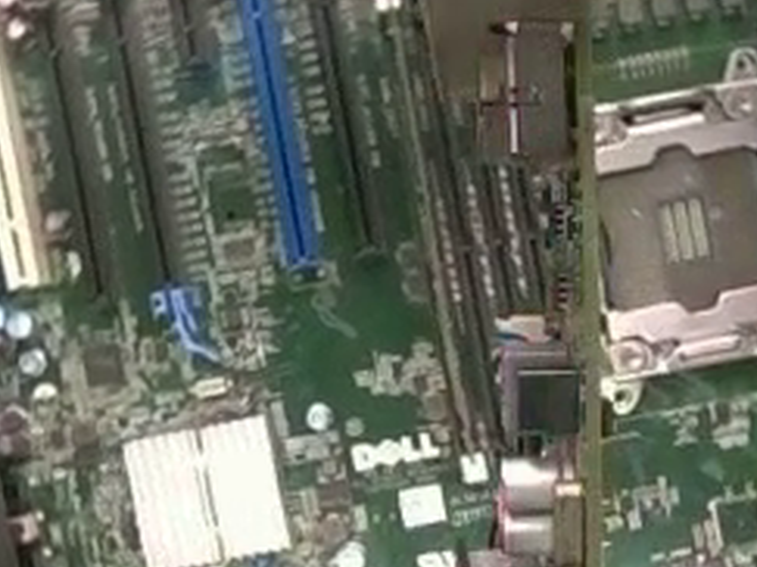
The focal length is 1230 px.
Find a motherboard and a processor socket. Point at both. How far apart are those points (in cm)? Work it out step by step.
Motherboard: at (241, 260), depth ≈ 37.4 cm
Processor socket: at (711, 281), depth ≈ 37.6 cm
Offset in the image plane ≈ 14.4 cm
Depth offset = 37.6 − 37.4 = 0.2 cm
Straight-line distance = √(offset in the image plane² + depth offset²) = √(14.4² + 0.2²) = 14.4 cm
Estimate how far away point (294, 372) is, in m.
0.376
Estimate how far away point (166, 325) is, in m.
0.374
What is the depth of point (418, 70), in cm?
37.2
